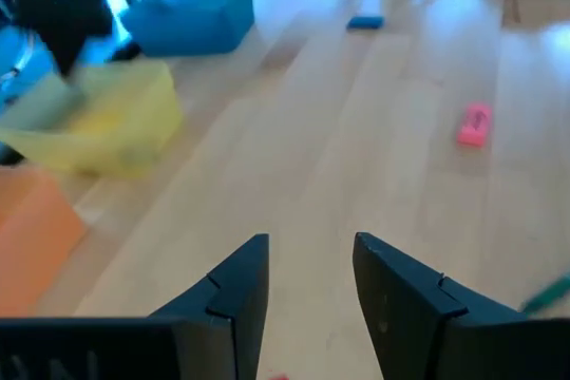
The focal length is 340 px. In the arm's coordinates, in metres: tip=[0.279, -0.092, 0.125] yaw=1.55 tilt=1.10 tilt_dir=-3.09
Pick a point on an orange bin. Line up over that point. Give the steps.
Orange bin: pixel (5, 243)
Spot straight below the gripper: (325, 379)
Gap right in the image: about -0.242 m
Gap up in the image: about 0.094 m
Image right, in the arm's axes = (cos(yaw), sin(yaw)) = (cos(1.55), sin(1.55)) = (0.021, 1.000)
Image up, in the arm's axes = (-sin(yaw), cos(yaw)) = (-1.000, 0.021)
Move = gap right * image right + gap up * image up = -0.242 * (0.021, 1.000) + 0.094 * (-1.000, 0.021) = (-0.099, -0.240) m
Goal = tip + move = (0.279, -0.092) + (-0.099, -0.240) = (0.180, -0.332) m
Length of the move = sqrt((-0.099)^2 + (-0.240)^2) = 0.260 m
Already lined up (within 0.02 m)? 0.260 >= 0.02, so no
